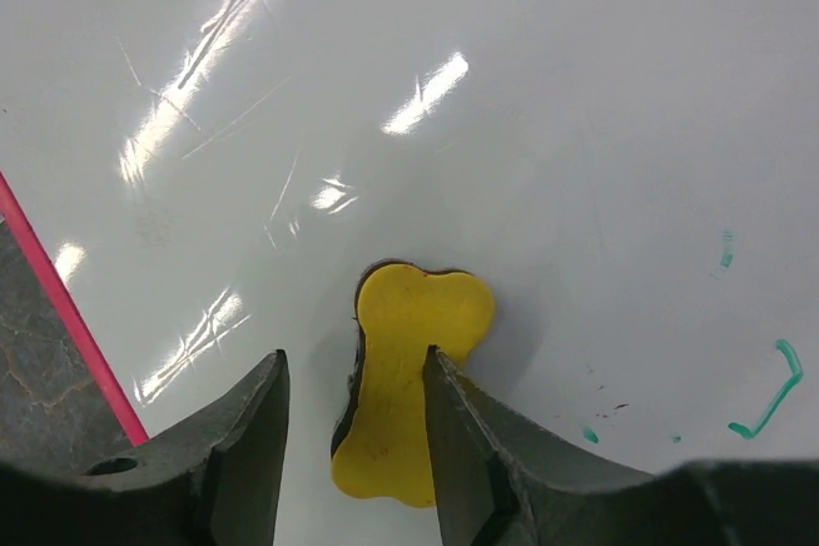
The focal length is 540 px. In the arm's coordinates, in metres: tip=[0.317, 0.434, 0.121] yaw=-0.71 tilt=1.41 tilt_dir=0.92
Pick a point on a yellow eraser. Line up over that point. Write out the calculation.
Yellow eraser: pixel (422, 307)
Spot straight below the gripper: (366, 373)
Offset right in the image ≈ 0.019 m
Offset up in the image ≈ 0.015 m
Image right, in the arm's axes = (cos(yaw), sin(yaw)) = (cos(-0.71), sin(-0.71)) = (0.758, -0.652)
Image up, in the arm's axes = (-sin(yaw), cos(yaw)) = (0.652, 0.758)
Move = offset right * image right + offset up * image up = 0.019 * (0.758, -0.652) + 0.015 * (0.652, 0.758) = (0.024, -0.001) m
Goal = tip + move = (0.317, 0.434) + (0.024, -0.001) = (0.341, 0.433) m
Length of the move = sqrt(0.024^2 + (-0.001)^2) = 0.024 m
Already lined up (within 0.02 m)? 0.024 >= 0.02, so no
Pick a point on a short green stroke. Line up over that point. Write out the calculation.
Short green stroke: pixel (743, 431)
Spot straight below the gripper: (366, 373)
Offset right in the image ≈ 0.106 m
Offset up in the image ≈ -0.010 m
Image right, in the arm's axes = (cos(yaw), sin(yaw)) = (cos(-0.71), sin(-0.71)) = (0.758, -0.652)
Image up, in the arm's axes = (-sin(yaw), cos(yaw)) = (0.652, 0.758)
Move = offset right * image right + offset up * image up = 0.106 * (0.758, -0.652) + (-0.010) * (0.652, 0.758) = (0.074, -0.077) m
Goal = tip + move = (0.317, 0.434) + (0.074, -0.077) = (0.391, 0.357) m
Length of the move = sqrt(0.074^2 + (-0.077)^2) = 0.107 m
Already lined up (within 0.02 m)? 0.107 >= 0.02, so no
